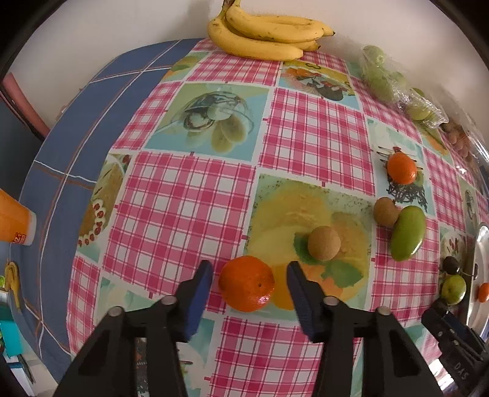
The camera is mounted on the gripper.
A point one quarter of the way from the small orange seen at column 247, row 283 toward the tan round fruit seen at column 323, row 242 lies on which side of the small orange seen at column 247, row 283, left or right? Answer: Right.
Placing cropped thumbnails of the small orange seen at column 247, row 283 and the tan round fruit seen at column 323, row 242 side by side in their original left-to-right order, which would be at the right end, the tan round fruit seen at column 323, row 242 or the small orange seen at column 247, row 283? Answer: The tan round fruit.
